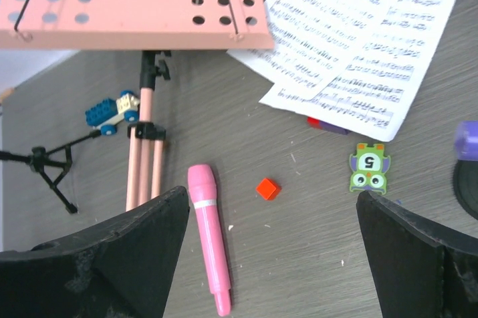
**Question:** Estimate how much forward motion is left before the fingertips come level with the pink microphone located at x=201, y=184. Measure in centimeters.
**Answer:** 18.5

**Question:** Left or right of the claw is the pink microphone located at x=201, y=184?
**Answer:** left

